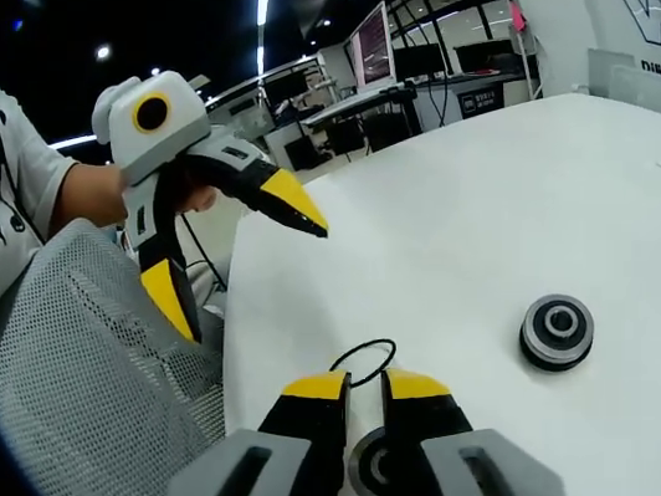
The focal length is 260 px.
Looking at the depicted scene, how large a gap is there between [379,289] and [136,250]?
0.564 feet

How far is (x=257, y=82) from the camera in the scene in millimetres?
4154

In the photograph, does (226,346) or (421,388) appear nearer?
(421,388)

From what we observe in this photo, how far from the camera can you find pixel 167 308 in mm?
110

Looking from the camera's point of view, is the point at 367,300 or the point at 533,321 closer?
the point at 533,321

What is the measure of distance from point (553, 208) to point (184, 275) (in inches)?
11.54

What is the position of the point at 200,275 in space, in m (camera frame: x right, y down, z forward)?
(-0.424, 0.088, 0.781)

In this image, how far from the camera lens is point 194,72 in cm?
325.7

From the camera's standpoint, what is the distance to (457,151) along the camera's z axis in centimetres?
36.0

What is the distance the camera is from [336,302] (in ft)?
0.663

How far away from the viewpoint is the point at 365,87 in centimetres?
71.6

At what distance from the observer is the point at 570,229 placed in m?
0.147

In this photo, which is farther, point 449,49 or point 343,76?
point 343,76

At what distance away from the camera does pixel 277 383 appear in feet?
0.521

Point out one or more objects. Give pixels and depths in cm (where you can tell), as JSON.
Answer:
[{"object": "mesh chair", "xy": [86, 377]}, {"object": "thin black rubber ring", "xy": [364, 358]}, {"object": "dark metal wheel", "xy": [369, 470], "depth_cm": 7.9}]

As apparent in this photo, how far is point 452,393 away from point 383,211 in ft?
0.700

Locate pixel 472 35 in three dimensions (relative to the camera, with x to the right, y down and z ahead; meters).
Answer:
(1.762, -2.813, 2.216)

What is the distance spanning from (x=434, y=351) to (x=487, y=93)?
2.260 meters
